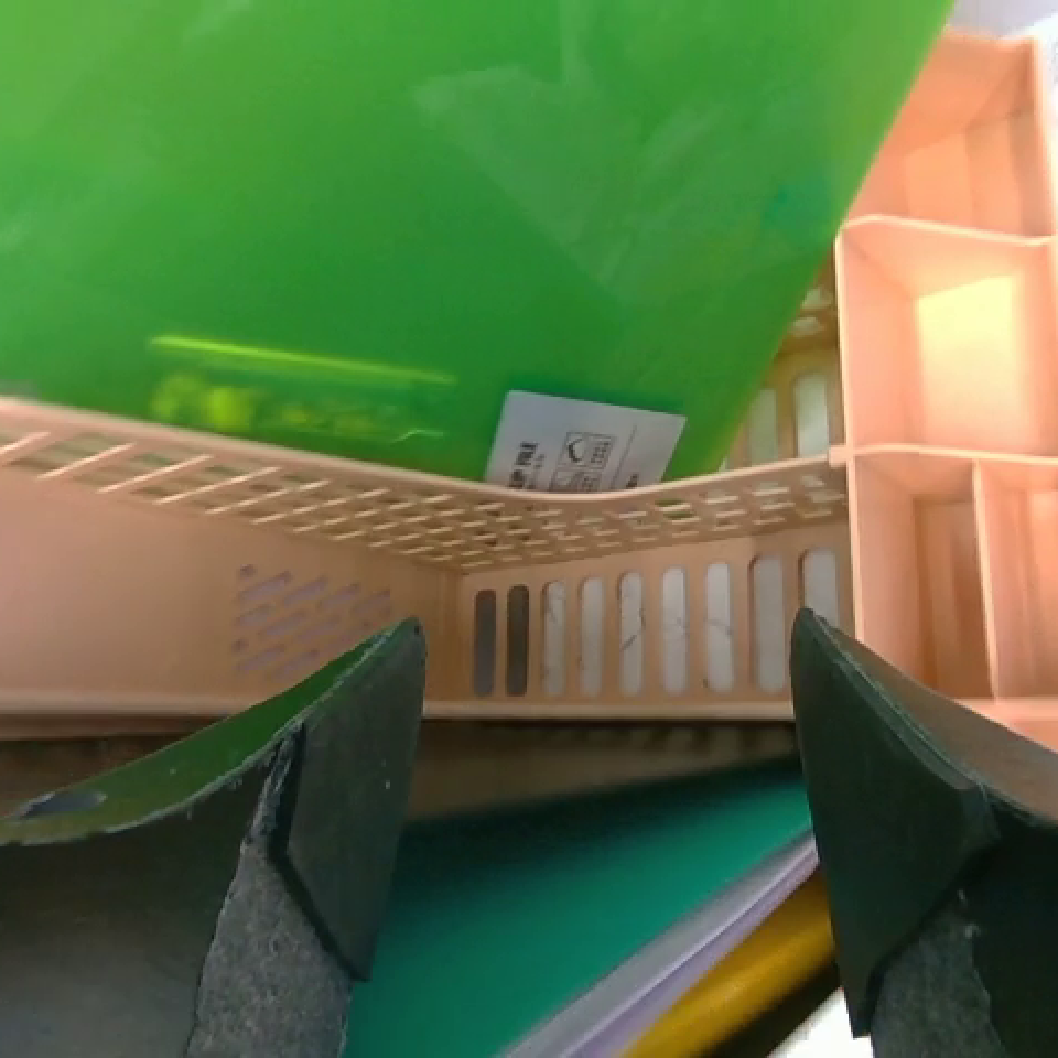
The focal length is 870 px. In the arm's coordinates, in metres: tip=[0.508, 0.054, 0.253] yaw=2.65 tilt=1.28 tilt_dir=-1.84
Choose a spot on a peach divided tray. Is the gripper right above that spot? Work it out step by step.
Peach divided tray: at (120, 571)
Going straight down, the gripper lands at: (958, 736)
Error right in the picture ~ -0.249 m
Error up in the picture ~ 0.061 m
Picture right, in the arm's axes = (cos(yaw), sin(yaw)) = (cos(2.65), sin(2.65)) = (-0.882, 0.472)
Picture up, in the arm's axes = (-sin(yaw), cos(yaw)) = (-0.472, -0.882)
Move = error right * picture right + error up * picture up = -0.249 * (-0.882, 0.472) + 0.061 * (-0.472, -0.882) = (0.191, -0.171) m
Target = tip + move = (0.508, 0.054) + (0.191, -0.171) = (0.699, -0.117) m
Distance to move = sqrt(0.191**2 + (-0.171)**2) = 0.256 m
Lined up (within 0.02 m)? 0.256 >= 0.02, so no
